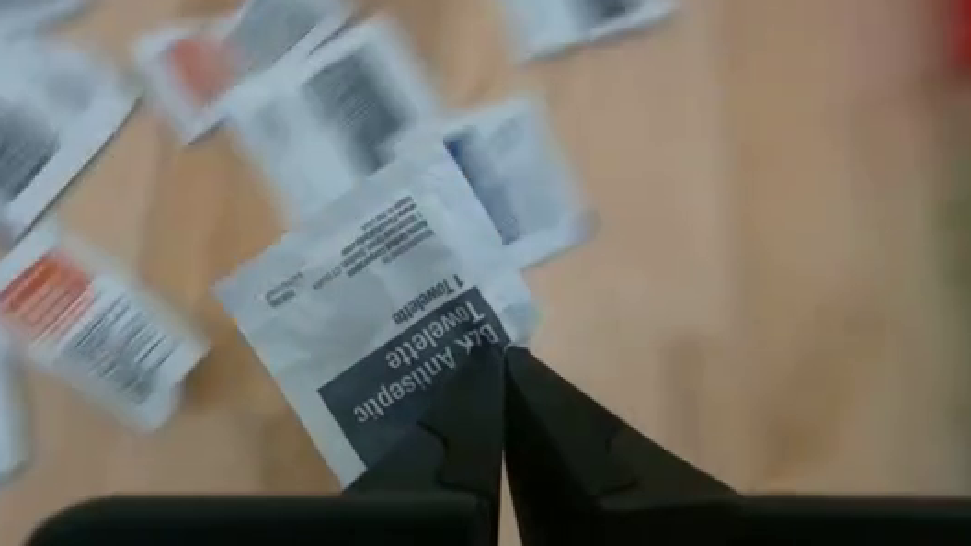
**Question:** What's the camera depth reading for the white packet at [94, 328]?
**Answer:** 0.16 metres, roughly.

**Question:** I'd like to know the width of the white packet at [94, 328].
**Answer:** 0.03 metres, roughly.

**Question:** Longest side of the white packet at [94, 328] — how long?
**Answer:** close to 0.06 metres

